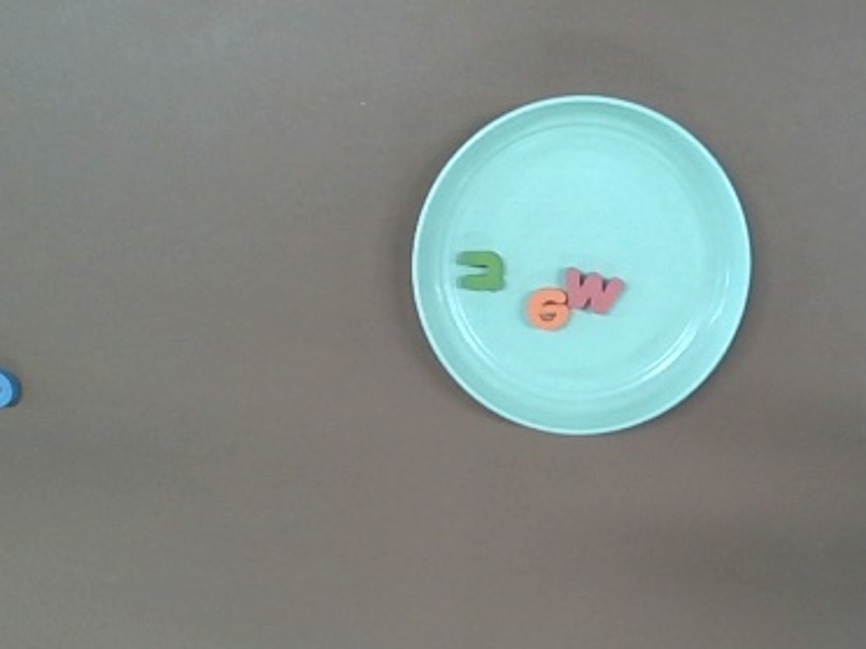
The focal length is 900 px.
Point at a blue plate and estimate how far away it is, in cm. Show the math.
Pixel: (585, 182)
Edge pixels: (462, 384), (702, 144)
Size in pixels = √((702 − 462)² + (384 − 144)²) = 339 px
True size ≈ 19.9 cm
Distance = focal length × true size / size in pixels = 900 × 19.9 / 339 = 52.8 cm
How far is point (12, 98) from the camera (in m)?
0.535
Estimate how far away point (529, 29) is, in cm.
52.1
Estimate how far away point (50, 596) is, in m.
0.618
